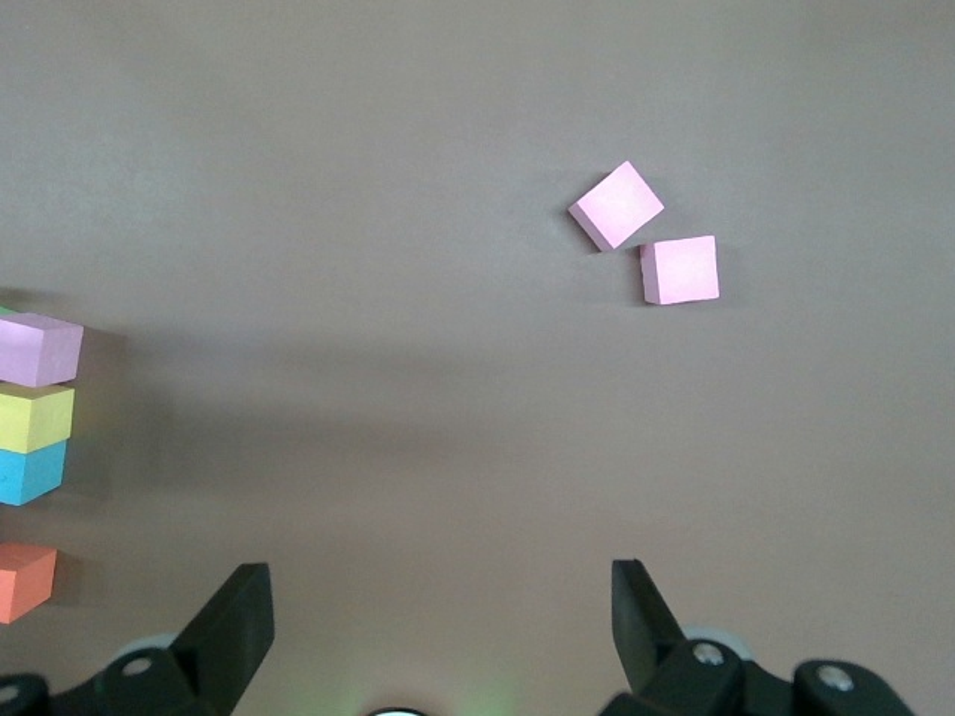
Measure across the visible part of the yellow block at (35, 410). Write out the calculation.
Real span ~ 6.5 cm
Opposite edges: (34, 449), (37, 387)
Span in the image = sqrt((37 - 34)**2 + (449 - 387)**2) = 62 px
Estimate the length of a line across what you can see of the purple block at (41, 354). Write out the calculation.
Real span ~ 7.3 cm
Opposite edges: (41, 316), (41, 385)
Span in the image = 385 - 316 = 69 px
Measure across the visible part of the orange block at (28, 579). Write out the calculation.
Real span ~ 7.2 cm
Opposite edges: (28, 545), (28, 610)
Span in the image = 610 - 545 = 65 px
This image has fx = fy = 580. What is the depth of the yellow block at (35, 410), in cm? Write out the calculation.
Distance = focal length * real span / span in the image = 580 * 6.5 / 62 = 60.8 cm
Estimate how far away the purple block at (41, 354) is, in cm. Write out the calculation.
Distance = focal length * real span / span in the image = 580 * 7.3 / 69 = 61.4 cm
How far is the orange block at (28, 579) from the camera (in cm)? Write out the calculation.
Distance = focal length * real span / span in the image = 580 * 7.2 / 65 = 64.2 cm
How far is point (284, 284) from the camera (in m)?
0.632
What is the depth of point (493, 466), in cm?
65.6
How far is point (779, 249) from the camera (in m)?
0.616
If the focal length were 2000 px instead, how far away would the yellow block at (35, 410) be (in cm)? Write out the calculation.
Distance = focal length * real span / span in the image = 2000 * 6.5 / 62 = 209.7 cm
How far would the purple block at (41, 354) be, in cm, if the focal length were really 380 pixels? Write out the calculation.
Distance = focal length * real span / span in the image = 380 * 7.3 / 69 = 40.2 cm
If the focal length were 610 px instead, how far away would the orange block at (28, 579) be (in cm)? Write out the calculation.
Distance = focal length * real span / span in the image = 610 * 7.2 / 65 = 67.6 cm
